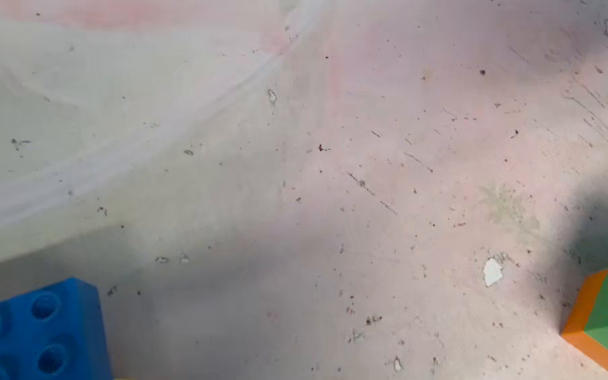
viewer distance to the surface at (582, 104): 230mm.
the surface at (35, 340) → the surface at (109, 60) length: 132mm.
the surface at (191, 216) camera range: 218mm.
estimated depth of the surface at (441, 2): 255mm.
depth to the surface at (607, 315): 164mm.
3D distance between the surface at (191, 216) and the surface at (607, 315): 182mm.
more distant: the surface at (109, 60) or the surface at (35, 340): The surface at (109, 60).
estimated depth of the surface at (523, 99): 232mm.
